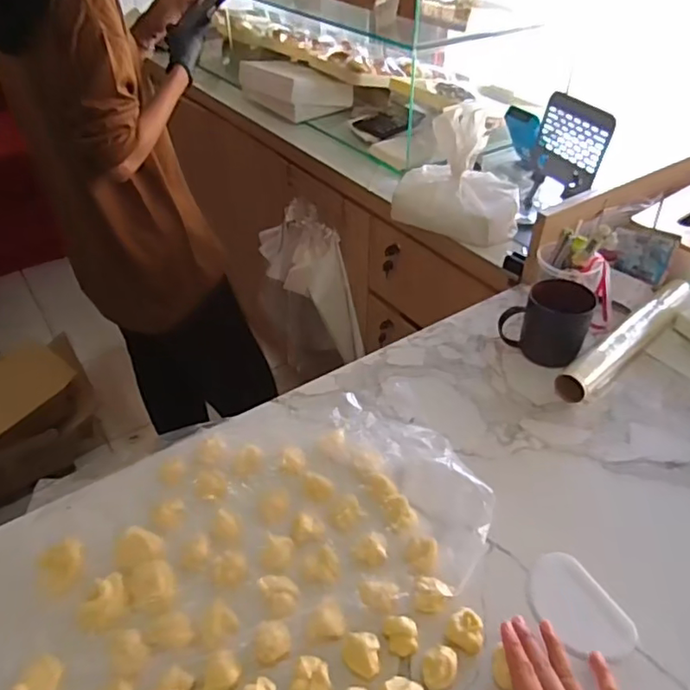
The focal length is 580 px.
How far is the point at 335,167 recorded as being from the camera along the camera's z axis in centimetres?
127.7

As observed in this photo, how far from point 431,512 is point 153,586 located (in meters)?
0.28

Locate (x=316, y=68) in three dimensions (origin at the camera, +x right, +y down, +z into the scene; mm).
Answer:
(-72, -704, 1484)

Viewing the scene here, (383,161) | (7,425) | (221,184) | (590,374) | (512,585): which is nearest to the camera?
(512,585)

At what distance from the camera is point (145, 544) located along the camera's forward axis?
21.87 inches

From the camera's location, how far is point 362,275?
131.7 centimetres

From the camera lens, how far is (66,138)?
877 millimetres

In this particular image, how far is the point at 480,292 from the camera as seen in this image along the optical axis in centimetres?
103.0

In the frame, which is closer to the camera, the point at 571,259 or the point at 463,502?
the point at 463,502

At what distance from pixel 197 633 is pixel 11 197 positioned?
1.86 metres

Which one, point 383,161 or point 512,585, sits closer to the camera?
point 512,585

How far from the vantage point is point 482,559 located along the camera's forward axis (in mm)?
557

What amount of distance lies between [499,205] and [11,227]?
5.520ft

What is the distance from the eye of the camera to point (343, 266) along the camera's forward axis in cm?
136.6

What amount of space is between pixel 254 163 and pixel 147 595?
4.274 ft

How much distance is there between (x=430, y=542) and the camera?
565 mm

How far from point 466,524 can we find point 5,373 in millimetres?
1359

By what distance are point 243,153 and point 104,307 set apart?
0.64 meters

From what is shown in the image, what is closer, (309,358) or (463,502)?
(463,502)

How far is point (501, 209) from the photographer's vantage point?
1.01 m

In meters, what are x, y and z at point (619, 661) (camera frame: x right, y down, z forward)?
(0.233, 0.269, 0.495)

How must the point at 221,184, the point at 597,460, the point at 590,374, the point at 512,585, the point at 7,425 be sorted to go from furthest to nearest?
the point at 221,184 > the point at 7,425 > the point at 590,374 > the point at 597,460 > the point at 512,585

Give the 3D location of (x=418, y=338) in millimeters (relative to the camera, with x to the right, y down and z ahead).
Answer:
(106, -9, 835)
